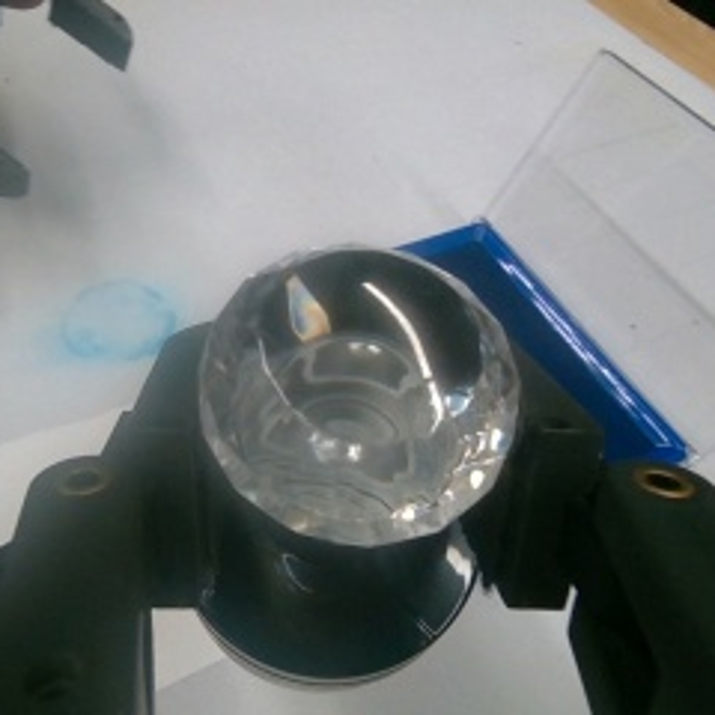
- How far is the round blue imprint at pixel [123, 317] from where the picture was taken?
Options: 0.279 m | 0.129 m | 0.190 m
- 0.279 m
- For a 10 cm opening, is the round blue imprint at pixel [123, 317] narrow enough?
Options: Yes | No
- Yes
